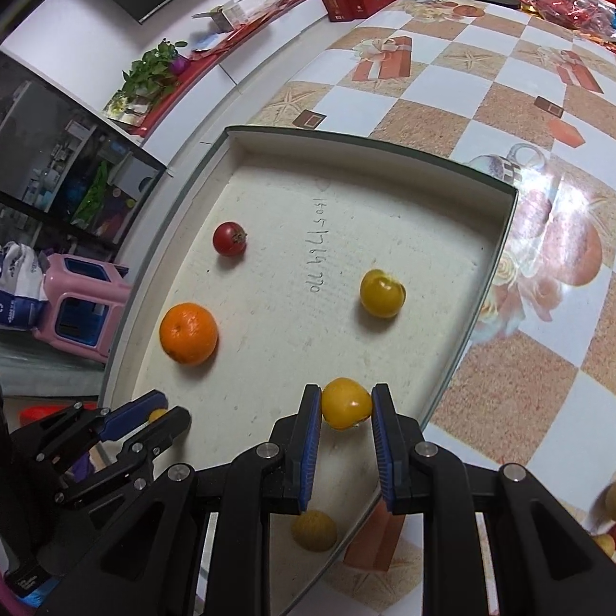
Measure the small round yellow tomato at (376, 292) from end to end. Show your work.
Physical size ≈ 2.3 cm
Opposite edges: (361, 283), (401, 307)
Apparent size = √((401 - 361)² + (307 - 283)²) = 47 px
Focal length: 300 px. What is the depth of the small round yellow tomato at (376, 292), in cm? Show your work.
Depth = focal length · physical size / apparent size = 300 · 2.3 / 47 = 14.7 cm
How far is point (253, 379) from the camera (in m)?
0.169
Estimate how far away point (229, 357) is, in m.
0.176
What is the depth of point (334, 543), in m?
0.127
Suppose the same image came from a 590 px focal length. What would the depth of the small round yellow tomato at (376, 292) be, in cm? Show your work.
Depth = focal length · physical size / apparent size = 590 · 2.3 / 47 = 28.9 cm
